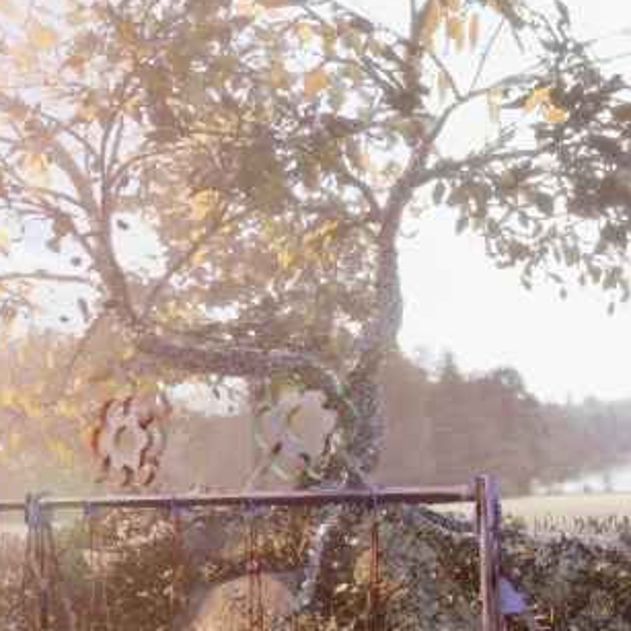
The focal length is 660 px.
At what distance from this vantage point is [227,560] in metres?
17.7

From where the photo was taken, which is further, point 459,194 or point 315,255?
point 315,255

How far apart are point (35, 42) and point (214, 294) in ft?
74.8

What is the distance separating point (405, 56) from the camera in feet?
88.0

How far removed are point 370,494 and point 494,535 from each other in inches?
44.5

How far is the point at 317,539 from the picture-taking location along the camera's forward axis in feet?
60.7

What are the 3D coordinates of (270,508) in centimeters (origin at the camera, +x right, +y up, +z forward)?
(-158, -651, 2121)

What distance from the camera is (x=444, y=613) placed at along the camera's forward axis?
16307mm

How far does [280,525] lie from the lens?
2023 centimetres

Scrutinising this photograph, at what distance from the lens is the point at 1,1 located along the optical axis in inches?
829

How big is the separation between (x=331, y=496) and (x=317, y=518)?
1488cm

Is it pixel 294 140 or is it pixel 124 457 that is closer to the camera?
pixel 124 457

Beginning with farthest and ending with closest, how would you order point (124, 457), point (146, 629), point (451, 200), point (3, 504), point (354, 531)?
point (451, 200) → point (354, 531) → point (146, 629) → point (3, 504) → point (124, 457)

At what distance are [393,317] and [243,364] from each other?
18.7 ft

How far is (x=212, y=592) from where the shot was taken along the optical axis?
53.9 ft

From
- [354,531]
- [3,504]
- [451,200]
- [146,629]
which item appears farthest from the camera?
[451,200]

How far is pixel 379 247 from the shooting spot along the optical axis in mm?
24972

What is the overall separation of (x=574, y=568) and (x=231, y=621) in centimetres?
892

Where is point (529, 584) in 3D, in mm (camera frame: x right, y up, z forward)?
(5635, -7280, 17476)

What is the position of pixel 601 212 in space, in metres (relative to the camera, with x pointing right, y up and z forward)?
(10.20, 3.46, 26.40)

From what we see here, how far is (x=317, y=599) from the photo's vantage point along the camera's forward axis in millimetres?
16744

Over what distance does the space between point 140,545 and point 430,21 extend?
15.1 m

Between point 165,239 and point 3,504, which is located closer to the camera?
point 3,504
